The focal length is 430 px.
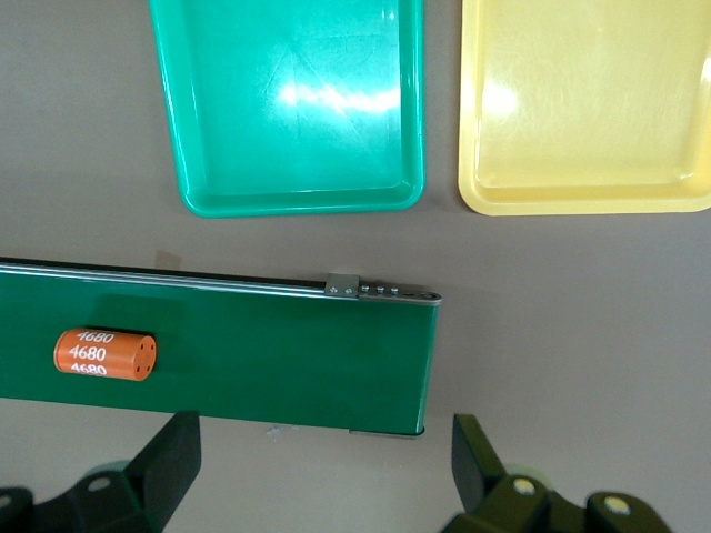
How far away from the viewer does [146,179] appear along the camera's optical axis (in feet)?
1.53

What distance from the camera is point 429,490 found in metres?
0.56

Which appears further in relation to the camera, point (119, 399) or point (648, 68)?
point (119, 399)

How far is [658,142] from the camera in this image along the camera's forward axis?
1.390ft

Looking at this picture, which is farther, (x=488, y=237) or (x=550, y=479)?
(x=550, y=479)

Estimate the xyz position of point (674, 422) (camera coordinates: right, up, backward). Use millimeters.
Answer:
(381, -186, -513)

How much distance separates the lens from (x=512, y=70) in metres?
0.41

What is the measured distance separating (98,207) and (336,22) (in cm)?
32.5

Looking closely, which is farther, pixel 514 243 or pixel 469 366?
pixel 469 366

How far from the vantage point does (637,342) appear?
0.49 m

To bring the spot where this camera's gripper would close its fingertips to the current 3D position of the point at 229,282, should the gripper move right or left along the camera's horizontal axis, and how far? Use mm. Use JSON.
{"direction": "left", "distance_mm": 120}

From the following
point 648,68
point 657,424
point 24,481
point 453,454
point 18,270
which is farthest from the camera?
point 24,481

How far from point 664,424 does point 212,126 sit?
62.6 centimetres

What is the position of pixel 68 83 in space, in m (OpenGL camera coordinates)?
(-0.301, 0.191, -0.441)

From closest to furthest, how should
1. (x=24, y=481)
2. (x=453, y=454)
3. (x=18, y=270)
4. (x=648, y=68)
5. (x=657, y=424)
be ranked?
(x=453, y=454) → (x=648, y=68) → (x=18, y=270) → (x=657, y=424) → (x=24, y=481)

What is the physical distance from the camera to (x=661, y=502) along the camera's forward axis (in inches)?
21.56

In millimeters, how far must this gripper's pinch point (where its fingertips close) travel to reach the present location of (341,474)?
454

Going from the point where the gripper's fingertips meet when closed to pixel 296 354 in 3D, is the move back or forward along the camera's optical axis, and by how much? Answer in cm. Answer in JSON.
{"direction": "forward", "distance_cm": 27.7}

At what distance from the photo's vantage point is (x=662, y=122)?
1.371 ft

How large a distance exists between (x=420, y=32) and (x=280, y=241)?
0.25 meters

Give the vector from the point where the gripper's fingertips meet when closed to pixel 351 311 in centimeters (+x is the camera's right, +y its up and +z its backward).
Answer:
(0.4, 1.7, -26.1)

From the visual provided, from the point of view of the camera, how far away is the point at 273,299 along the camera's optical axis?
0.42m

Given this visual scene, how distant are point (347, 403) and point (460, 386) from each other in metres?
0.15

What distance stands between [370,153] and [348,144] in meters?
0.03

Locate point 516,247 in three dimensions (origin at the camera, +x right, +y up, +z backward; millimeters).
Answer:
(170, 23, -463)

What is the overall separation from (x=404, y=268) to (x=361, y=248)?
5.3 centimetres

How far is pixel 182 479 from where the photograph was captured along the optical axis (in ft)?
0.44
